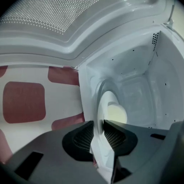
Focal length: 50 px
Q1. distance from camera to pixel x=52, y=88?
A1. 10.5cm

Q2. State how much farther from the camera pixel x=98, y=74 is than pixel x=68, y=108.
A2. 4.1cm

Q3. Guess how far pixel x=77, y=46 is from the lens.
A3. 7.7cm

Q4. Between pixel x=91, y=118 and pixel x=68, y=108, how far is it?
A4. 5.6cm

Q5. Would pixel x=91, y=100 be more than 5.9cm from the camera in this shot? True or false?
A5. True

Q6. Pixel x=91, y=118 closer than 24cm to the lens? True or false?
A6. True

